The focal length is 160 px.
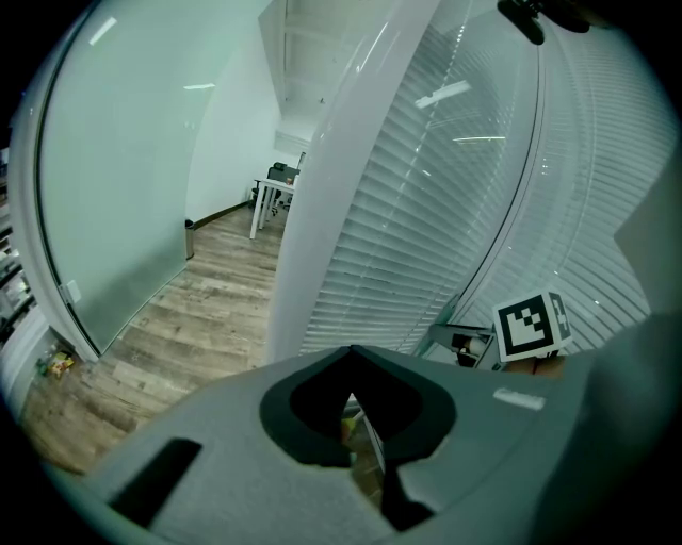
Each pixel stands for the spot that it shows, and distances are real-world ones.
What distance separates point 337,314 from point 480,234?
0.398 metres

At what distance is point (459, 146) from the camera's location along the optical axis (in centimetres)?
21.3

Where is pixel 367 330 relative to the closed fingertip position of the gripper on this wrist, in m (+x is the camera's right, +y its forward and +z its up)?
(0.043, 0.265, -0.095)

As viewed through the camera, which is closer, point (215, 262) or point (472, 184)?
point (472, 184)

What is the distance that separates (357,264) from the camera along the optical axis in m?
0.276

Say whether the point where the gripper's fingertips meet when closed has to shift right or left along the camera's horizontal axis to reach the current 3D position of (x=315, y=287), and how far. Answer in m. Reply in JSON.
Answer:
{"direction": "left", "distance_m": 0.054}

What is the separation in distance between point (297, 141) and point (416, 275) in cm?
479.5

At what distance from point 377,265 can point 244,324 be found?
0.962 m

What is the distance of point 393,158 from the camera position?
203 mm

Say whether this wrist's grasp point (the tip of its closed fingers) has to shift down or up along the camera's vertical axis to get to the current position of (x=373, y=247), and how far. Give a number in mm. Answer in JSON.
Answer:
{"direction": "up", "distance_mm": 91}

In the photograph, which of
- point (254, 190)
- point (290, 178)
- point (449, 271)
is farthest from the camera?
point (254, 190)

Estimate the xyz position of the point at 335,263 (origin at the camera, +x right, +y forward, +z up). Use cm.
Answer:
(-1.8, 26.2, 1.0)

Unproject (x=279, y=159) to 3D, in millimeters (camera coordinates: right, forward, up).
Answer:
(-1744, 3572, 2920)

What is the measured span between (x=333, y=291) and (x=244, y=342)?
0.812 m

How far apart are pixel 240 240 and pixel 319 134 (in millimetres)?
2070

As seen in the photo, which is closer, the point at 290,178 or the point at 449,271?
the point at 449,271

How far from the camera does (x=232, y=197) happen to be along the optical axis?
7.908 feet

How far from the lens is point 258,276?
1.332m

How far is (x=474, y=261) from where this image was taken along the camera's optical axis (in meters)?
0.369

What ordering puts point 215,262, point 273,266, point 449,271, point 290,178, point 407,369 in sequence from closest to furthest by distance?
point 407,369
point 449,271
point 215,262
point 273,266
point 290,178

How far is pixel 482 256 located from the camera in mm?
355

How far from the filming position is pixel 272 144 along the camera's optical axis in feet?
10.500

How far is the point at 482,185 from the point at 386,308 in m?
0.352

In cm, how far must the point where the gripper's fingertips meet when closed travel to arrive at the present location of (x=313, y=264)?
14.1

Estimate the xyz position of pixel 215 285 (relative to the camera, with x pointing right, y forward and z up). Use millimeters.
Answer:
(-974, 1010, -120)

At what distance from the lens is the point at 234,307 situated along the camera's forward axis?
943 millimetres
